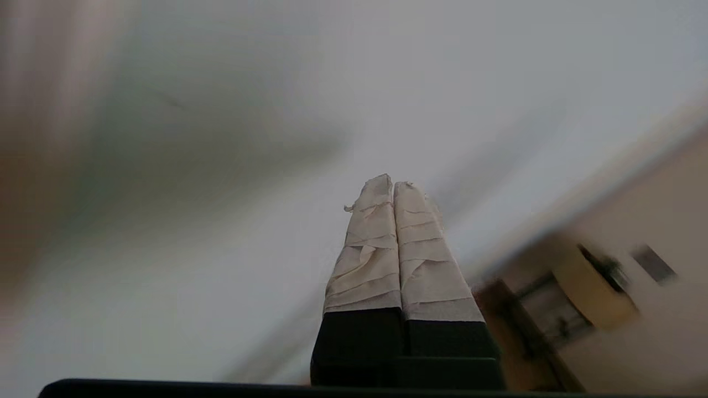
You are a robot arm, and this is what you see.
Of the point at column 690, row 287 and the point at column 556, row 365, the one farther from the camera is the point at column 556, row 365.
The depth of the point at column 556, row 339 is 220 centimetres.
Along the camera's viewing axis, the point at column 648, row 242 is 196 centimetres out.
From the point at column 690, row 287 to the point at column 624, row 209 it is 49 centimetres.
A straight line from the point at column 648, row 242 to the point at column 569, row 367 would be 88 centimetres long.
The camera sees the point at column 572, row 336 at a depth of 215 centimetres.
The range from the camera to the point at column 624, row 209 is 203 centimetres.
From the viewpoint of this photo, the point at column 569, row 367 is 220 centimetres away.
